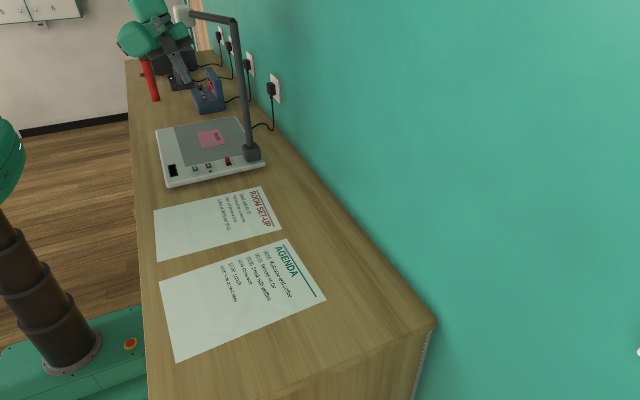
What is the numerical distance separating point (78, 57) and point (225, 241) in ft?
10.713

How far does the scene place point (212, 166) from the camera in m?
1.145

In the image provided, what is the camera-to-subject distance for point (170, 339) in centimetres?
69.0

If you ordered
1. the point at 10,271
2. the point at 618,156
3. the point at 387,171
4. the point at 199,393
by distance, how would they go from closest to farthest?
1. the point at 618,156
2. the point at 199,393
3. the point at 387,171
4. the point at 10,271

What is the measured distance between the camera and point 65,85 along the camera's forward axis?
3.307 meters

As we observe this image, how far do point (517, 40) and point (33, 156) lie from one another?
3.727 metres

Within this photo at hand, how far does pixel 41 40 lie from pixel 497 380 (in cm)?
390.6

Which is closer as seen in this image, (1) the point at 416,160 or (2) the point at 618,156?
(2) the point at 618,156

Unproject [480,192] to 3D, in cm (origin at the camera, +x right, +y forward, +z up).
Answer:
(22.8, 53.2, 1.1)

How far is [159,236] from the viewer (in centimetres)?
92.3

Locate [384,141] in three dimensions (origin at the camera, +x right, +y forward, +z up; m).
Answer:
(0.127, 0.737, 0.115)

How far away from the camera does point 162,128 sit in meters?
1.428

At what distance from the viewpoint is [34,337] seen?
3.961 ft

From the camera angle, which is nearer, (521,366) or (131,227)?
(521,366)

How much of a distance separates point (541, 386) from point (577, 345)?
0.109 metres

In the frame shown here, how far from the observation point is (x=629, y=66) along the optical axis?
327 millimetres

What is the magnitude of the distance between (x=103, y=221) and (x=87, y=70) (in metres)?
1.722

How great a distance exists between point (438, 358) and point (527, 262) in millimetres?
363

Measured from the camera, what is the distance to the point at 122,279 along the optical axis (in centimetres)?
198.4

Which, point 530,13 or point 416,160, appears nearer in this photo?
point 530,13

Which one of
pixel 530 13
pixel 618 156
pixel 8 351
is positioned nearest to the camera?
pixel 618 156

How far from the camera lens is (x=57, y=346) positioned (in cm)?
125.3

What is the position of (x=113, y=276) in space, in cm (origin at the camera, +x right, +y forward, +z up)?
(-110.3, 200.3, -40.9)
